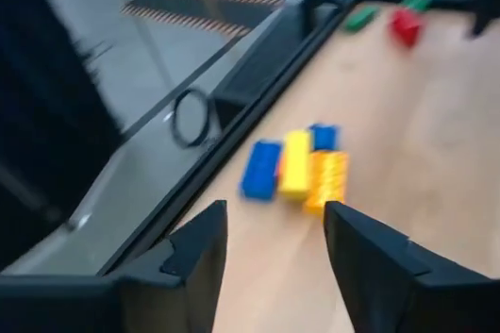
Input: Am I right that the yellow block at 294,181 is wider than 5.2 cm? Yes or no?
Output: No
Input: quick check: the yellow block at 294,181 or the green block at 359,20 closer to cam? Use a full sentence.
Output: Comparing the yellow block at 294,181 and the green block at 359,20, the smaller distance from the camera belongs to the yellow block.
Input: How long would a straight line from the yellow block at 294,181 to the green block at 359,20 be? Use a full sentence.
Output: Between the yellow block at 294,181 and the green block at 359,20, the distance is 36 cm.
